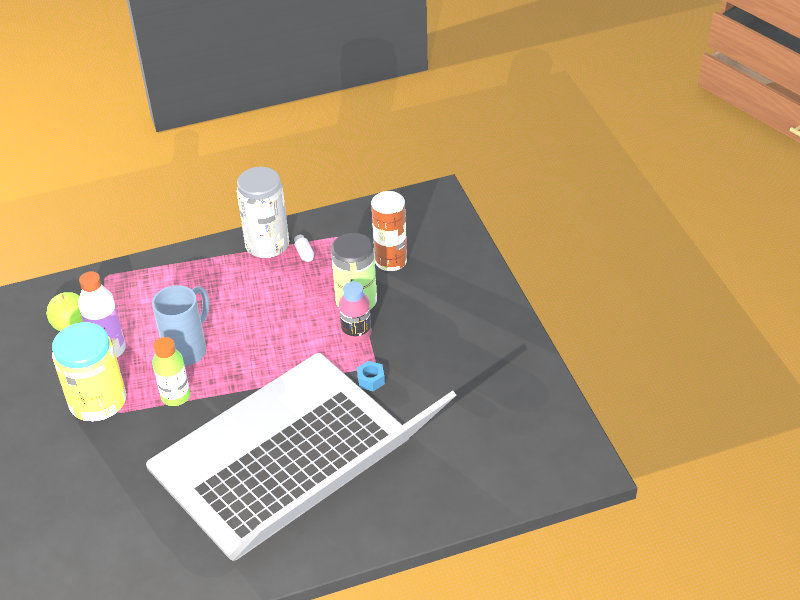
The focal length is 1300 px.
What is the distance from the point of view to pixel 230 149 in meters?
3.41

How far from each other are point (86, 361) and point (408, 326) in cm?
50.2

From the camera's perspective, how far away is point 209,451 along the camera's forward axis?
1.87 metres

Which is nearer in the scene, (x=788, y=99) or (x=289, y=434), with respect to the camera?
(x=289, y=434)

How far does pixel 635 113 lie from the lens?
346.1 cm

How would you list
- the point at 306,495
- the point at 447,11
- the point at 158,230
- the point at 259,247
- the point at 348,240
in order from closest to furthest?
1. the point at 306,495
2. the point at 348,240
3. the point at 259,247
4. the point at 158,230
5. the point at 447,11

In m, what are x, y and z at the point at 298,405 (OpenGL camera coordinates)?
(-0.149, -0.155, -1.921)

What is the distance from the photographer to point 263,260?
2158mm

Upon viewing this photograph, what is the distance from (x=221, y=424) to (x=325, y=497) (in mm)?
201

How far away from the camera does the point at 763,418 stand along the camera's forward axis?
2726 millimetres

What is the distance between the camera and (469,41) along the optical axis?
12.196ft

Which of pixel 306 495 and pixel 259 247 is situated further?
pixel 259 247

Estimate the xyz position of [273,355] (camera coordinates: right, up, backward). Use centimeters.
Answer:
(-19.5, -8.5, -200.9)

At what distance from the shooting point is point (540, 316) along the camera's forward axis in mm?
2951

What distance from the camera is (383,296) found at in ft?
6.86

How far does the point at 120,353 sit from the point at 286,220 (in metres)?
0.35

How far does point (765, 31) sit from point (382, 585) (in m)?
1.89

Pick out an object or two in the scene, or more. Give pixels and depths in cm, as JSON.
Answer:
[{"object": "laptop", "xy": [279, 453], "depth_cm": 185.8}, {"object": "can", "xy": [354, 264], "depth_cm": 198.1}]
